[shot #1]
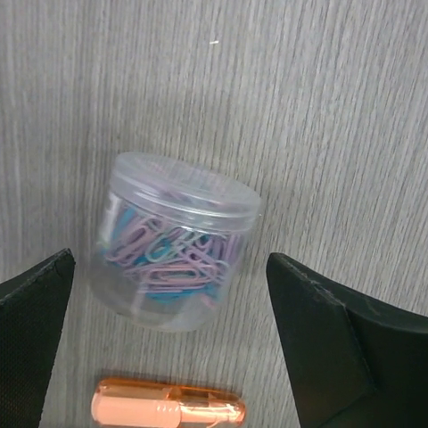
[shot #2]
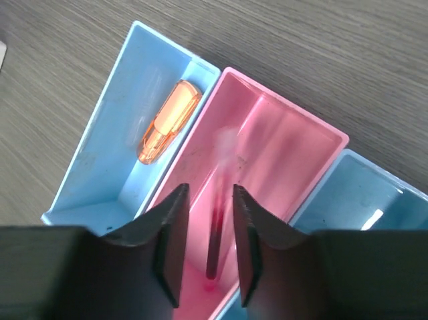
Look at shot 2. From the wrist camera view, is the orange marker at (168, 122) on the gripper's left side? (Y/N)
Y.
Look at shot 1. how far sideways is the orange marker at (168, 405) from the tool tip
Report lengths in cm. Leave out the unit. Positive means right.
-0.4
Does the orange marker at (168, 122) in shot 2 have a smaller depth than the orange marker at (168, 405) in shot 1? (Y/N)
N.
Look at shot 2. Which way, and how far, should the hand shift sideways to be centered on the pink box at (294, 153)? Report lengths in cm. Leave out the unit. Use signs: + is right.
+6.2
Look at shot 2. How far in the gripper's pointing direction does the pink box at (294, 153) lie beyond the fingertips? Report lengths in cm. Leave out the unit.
4.8
